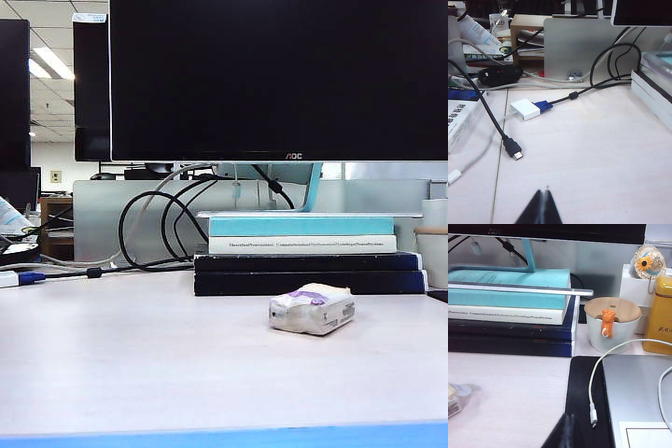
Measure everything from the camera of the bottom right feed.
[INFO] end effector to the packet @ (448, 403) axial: 10.5 cm
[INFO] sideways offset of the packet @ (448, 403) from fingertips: left: 16.0 cm
